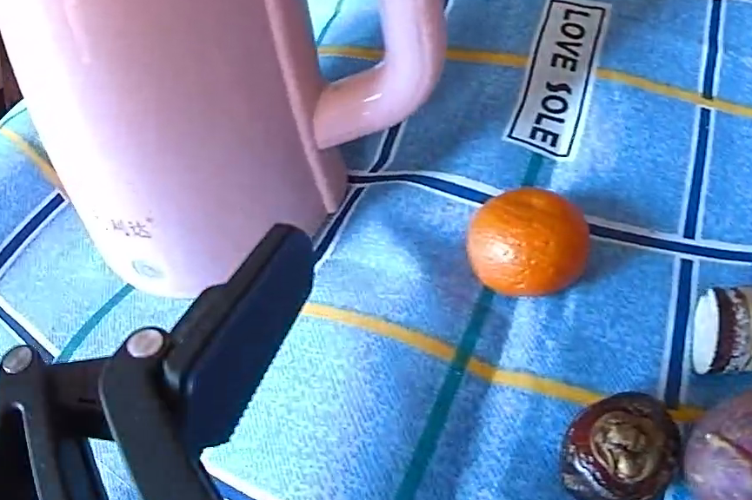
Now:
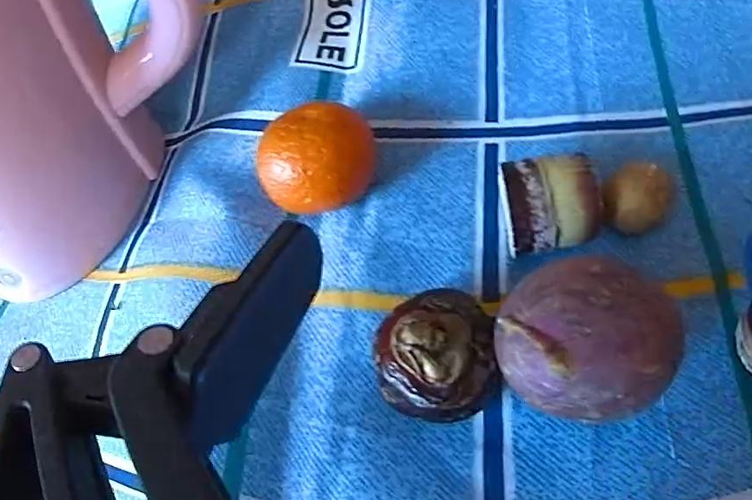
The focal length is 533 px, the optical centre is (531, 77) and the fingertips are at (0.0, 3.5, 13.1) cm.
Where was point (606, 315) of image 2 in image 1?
out of view
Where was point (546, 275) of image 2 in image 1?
out of view
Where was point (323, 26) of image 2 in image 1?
[539, 107]
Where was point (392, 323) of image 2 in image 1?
[592, 419]
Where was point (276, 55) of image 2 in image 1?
[488, 124]
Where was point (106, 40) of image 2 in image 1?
[316, 61]
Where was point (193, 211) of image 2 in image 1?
[380, 261]
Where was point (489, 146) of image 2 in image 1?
[685, 261]
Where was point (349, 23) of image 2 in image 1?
[565, 110]
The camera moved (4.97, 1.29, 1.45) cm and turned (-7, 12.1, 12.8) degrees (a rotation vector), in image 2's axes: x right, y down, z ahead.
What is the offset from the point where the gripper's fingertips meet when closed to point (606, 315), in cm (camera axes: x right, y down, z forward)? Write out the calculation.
Match in image 1: out of view, so can't triangulate
Estimated depth ≈ 11.5 cm
Right of the camera ≈ 1.8 cm
Down from the camera ≈ 5.6 cm
From the fingertips = (right, down, depth) - fingertips = (1.8, 5.6, 11.5) - (0.0, 3.5, 13.1) = (1.8, 2.1, -1.6) cm
Between the fingers? maybe
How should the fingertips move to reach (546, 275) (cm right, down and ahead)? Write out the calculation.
Match in image 1: out of view, so can't triangulate
Estimated depth ≈ 12.9 cm
Right of the camera ≈ 0.4 cm
Down from the camera ≈ 5.0 cm
From the fingertips = (right, down, depth) - fingertips = (0.4, 5.0, 12.9) - (0.0, 3.5, 13.1) = (0.4, 1.5, -0.2) cm
Between the fingers? maybe
